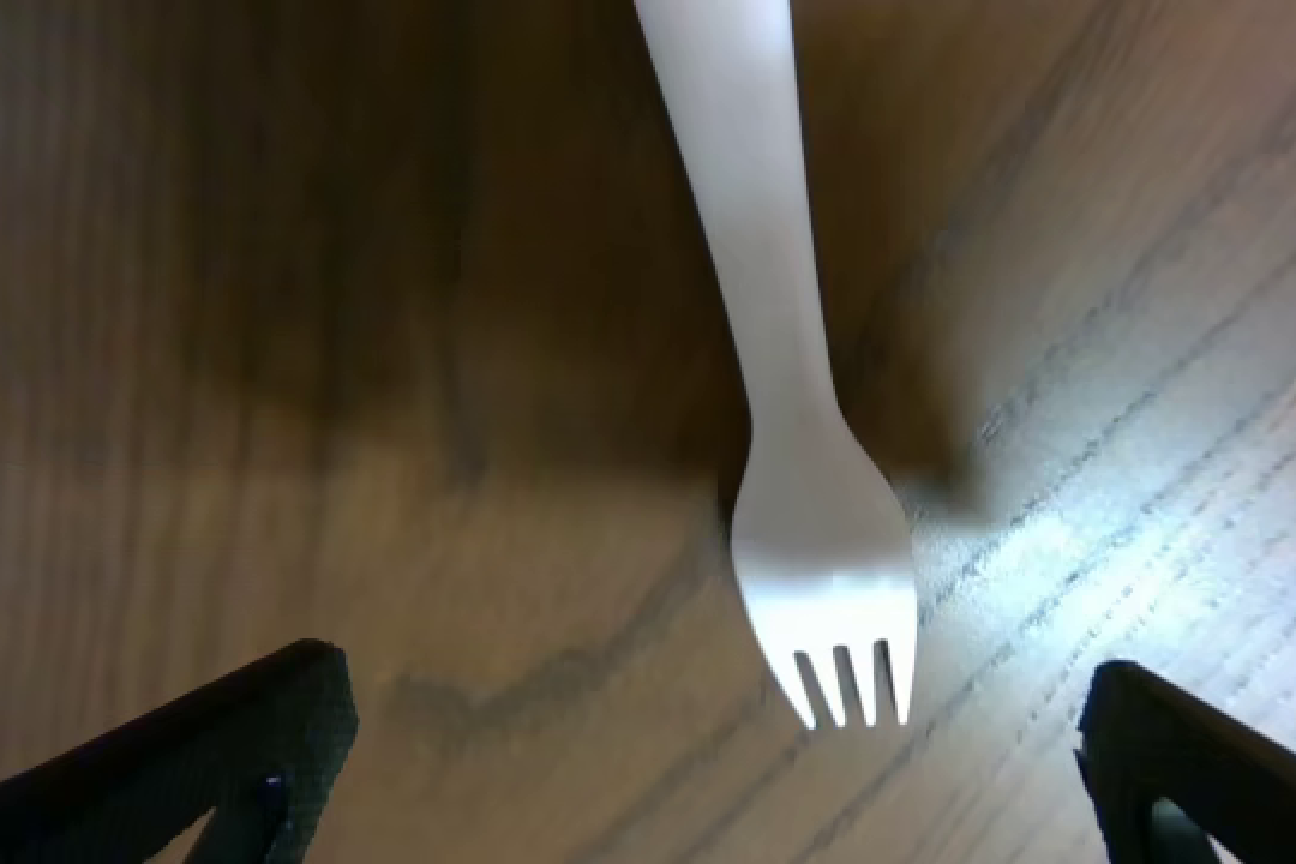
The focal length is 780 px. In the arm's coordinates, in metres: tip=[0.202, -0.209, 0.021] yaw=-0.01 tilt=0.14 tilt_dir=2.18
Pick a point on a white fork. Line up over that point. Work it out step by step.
White fork: pixel (822, 531)
Where the gripper would land: (727, 581)
Error right in the image ≈ 0.014 m
Error up in the image ≈ 0.014 m
Image right, in the arm's axes = (cos(yaw), sin(yaw)) = (cos(-0.01), sin(-0.01)) = (1.000, -0.010)
Image up, in the arm's axes = (-sin(yaw), cos(yaw)) = (0.010, 1.000)
Move = error right * image right + error up * image up = 0.014 * (1.000, -0.010) + 0.014 * (0.010, 1.000) = (0.014, 0.014) m
New position = tip + move = (0.202, -0.209) + (0.014, 0.014) = (0.216, -0.195) m
Length of the move = sqrt(0.014^2 + 0.014^2) = 0.01980 m
Lined up before the move (within 0.02 m)? 0.01980 < 0.02, so yes
